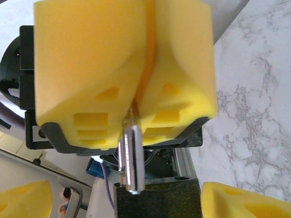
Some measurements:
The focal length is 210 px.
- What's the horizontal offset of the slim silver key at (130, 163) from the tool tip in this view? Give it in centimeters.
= 0.1 to the right
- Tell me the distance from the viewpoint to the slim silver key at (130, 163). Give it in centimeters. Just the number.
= 5.6
